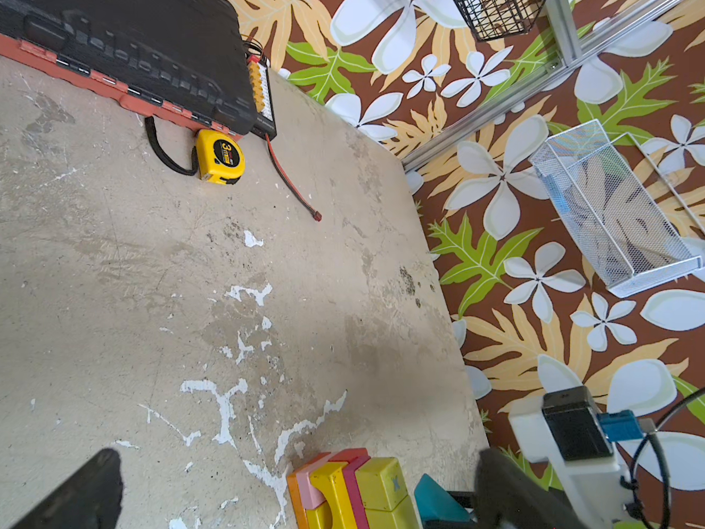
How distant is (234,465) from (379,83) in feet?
2.312

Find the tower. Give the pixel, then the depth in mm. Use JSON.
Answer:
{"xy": [347, 498], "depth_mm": 320}

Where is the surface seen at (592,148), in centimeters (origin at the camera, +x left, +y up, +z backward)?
(-46.2, 21.2, -78.9)

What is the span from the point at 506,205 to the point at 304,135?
507 millimetres

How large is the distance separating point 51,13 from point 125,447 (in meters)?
0.320

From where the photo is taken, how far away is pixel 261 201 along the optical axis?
46.2 centimetres

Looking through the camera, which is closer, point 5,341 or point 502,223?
point 5,341

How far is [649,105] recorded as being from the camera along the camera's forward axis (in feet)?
2.461

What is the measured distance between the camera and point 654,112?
745 millimetres

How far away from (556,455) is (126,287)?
329mm

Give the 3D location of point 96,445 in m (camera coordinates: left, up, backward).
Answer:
(0.182, -0.120, -0.228)

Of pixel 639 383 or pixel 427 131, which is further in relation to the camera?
pixel 427 131

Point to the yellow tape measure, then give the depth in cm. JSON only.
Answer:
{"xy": [220, 158], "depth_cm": 39.2}

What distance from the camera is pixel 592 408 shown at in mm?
234

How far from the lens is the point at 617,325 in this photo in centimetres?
73.1

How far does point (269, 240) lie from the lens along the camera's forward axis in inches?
17.58

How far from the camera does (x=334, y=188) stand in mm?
630

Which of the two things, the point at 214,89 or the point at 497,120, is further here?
the point at 497,120

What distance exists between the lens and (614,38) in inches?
31.11
